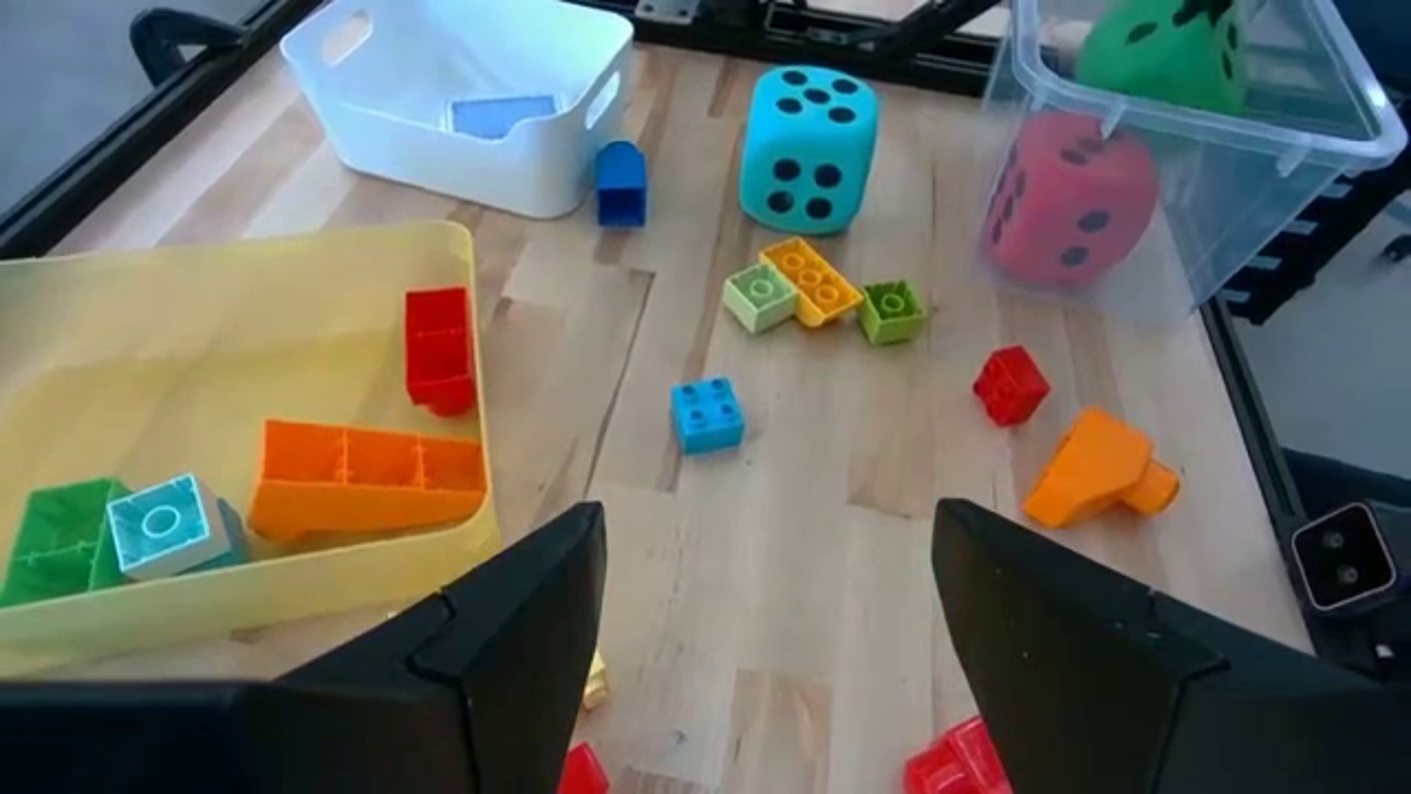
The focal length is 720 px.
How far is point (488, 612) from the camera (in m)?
0.069
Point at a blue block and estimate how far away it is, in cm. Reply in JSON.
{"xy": [708, 417], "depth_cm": 37.2}
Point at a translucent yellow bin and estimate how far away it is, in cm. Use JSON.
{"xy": [179, 342], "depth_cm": 39.3}
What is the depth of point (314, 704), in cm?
3.9
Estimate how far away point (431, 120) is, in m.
0.538
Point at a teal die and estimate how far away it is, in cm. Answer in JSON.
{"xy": [810, 135], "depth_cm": 43.3}
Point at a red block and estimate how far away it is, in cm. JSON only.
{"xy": [1010, 387], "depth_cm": 39.0}
